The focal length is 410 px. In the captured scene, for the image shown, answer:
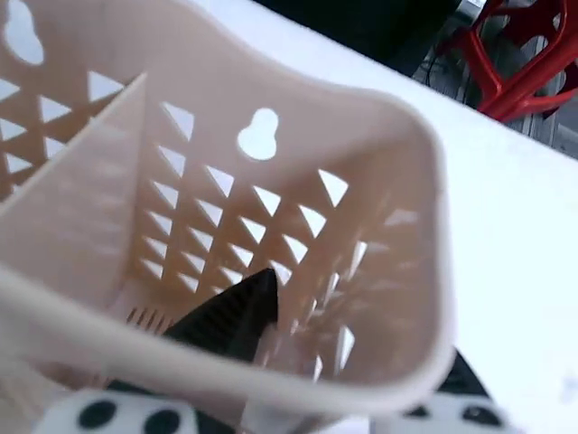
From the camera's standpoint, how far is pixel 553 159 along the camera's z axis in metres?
0.28

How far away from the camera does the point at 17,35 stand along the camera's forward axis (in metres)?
0.22

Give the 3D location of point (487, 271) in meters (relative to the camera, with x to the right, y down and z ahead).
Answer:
(0.113, 0.032, 0.244)

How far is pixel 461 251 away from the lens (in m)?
0.24

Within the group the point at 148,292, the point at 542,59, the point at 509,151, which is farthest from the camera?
the point at 542,59

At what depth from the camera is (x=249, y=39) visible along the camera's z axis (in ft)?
0.80

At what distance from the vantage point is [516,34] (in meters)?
1.18

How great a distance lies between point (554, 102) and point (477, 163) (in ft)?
3.55

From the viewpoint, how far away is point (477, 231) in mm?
248

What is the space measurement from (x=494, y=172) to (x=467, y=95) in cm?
98.1

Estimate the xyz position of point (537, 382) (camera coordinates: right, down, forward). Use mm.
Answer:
(139, 96, 236)

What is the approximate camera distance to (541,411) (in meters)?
0.23

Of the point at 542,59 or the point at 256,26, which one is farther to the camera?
the point at 542,59

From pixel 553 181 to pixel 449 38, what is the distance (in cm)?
102.8

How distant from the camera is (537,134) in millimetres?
1156

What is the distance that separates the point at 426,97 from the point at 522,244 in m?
0.11

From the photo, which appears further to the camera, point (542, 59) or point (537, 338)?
point (542, 59)

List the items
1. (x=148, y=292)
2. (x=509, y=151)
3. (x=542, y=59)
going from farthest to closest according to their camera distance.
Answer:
(x=542, y=59)
(x=509, y=151)
(x=148, y=292)

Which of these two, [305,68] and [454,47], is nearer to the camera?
[305,68]

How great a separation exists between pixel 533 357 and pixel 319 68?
0.701 ft

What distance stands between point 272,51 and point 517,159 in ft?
0.56

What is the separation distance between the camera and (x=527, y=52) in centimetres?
117.6

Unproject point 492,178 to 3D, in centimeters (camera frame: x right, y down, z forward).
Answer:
(12.4, -2.5, 26.0)
